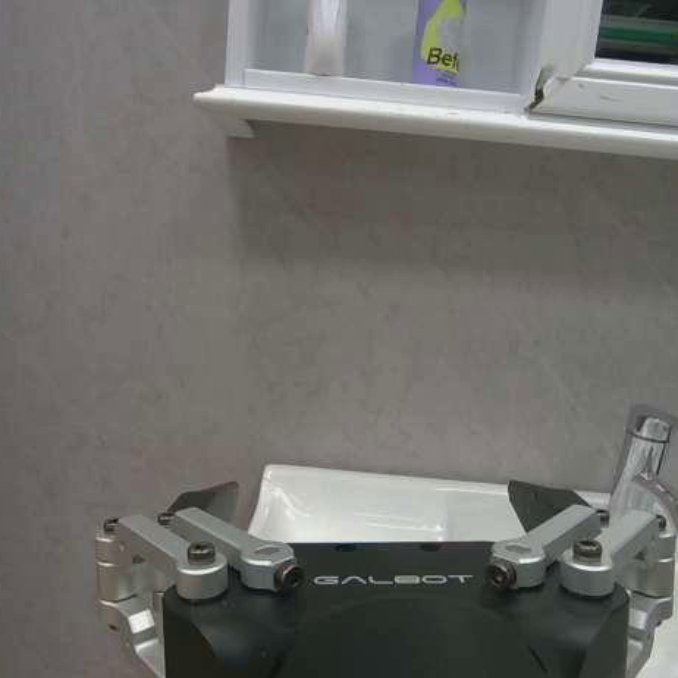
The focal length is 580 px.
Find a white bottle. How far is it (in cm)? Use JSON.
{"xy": [327, 40], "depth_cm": 51.0}
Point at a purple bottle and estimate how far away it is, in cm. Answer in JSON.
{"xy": [432, 72], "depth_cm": 52.6}
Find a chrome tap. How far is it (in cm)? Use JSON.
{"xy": [640, 487], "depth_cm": 57.7}
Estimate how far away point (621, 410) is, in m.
0.66
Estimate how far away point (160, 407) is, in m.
0.67
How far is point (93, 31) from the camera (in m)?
0.61
